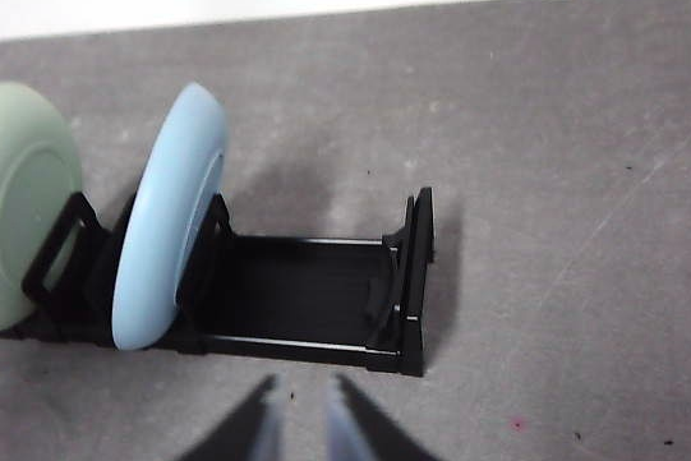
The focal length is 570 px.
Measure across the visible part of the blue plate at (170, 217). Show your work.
Actual span ≈ 18.1 cm
Edges: (124, 349), (210, 94)
Apparent span = √((210 − 124)² + (349 − 94)²) = 269 px
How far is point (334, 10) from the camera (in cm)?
74.0
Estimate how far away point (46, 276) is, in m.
0.477
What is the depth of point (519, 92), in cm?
58.2
